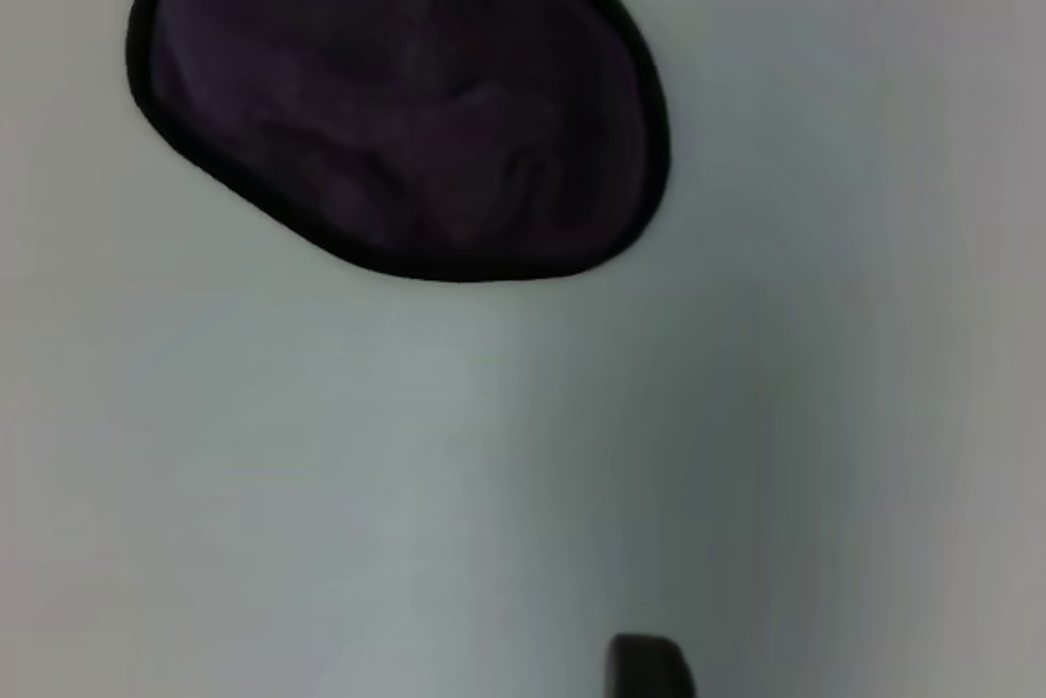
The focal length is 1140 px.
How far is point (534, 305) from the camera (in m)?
0.357
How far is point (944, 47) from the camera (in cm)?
35.5
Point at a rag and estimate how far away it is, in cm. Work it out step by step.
Pixel: (401, 115)
Opposite edges: (145, 114), (665, 114)
Apparent size = 665 - 145 = 520 px
Actual size ≈ 16.1 cm
Distance from the camera = focal length * actual size / apparent size = 1140 * 16.1 / 520 = 35.3 cm
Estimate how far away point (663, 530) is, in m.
0.356
